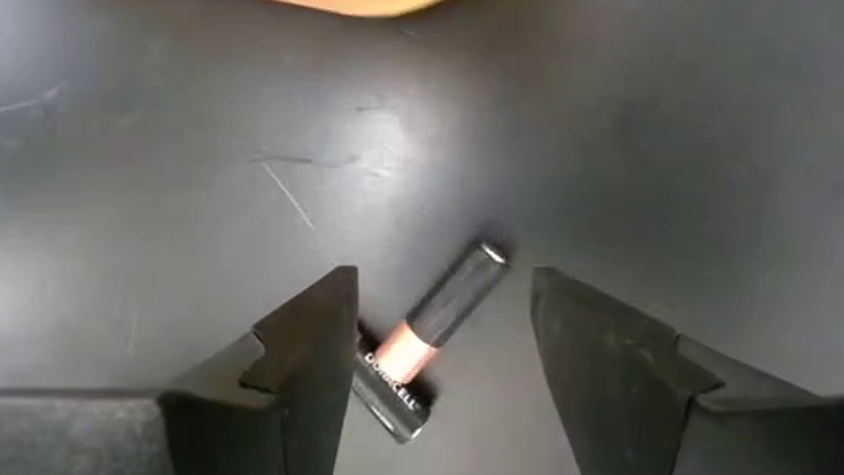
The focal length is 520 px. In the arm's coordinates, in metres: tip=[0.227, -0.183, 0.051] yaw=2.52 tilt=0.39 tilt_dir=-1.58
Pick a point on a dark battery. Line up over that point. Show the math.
Dark battery: pixel (437, 329)
Where the gripper would land: (466, 261)
Error right in the image ≈ -0.008 m
Error up in the image ≈ -0.021 m
Image right, in the arm's axes = (cos(yaw), sin(yaw)) = (cos(2.52), sin(2.52)) = (-0.813, 0.582)
Image up, in the arm's axes = (-sin(yaw), cos(yaw)) = (-0.582, -0.813)
Move = error right · image right + error up · image up = -0.008 · (-0.813, 0.582) + (-0.021) · (-0.582, -0.813) = (0.019, 0.012) m
Goal = tip + move = (0.227, -0.183) + (0.019, 0.012) = (0.246, -0.171) m
Length of the move = √(0.019² + 0.012²) = 0.022 m
Already lined up (within 0.02 m)? 0.022 ≥ 0.02, so no
